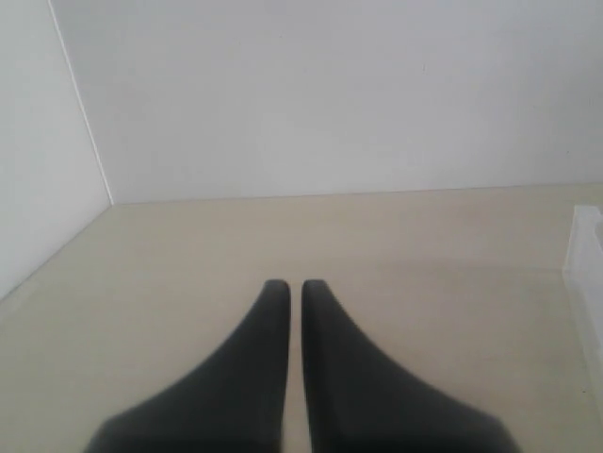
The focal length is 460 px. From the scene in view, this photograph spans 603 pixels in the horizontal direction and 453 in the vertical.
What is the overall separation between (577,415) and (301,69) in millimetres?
447

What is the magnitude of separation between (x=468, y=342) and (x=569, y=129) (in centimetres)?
34.5

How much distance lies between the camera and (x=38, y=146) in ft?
1.850

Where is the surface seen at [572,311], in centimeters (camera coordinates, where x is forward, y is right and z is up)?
(40.3, 23.4, -9.1)

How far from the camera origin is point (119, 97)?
627 mm

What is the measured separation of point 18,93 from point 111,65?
0.390ft

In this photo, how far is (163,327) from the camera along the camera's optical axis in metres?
0.441

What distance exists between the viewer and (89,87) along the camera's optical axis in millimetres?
624

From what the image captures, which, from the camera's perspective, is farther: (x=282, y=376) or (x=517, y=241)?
(x=517, y=241)

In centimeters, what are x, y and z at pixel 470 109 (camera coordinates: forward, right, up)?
(58.0, 21.3, 12.0)

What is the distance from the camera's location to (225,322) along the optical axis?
43.8 cm

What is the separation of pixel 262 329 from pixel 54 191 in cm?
58.9

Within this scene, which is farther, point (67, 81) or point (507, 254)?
point (67, 81)

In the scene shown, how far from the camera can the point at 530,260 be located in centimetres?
47.5

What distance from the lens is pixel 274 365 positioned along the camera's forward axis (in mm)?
74

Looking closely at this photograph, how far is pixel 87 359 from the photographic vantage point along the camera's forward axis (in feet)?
1.350
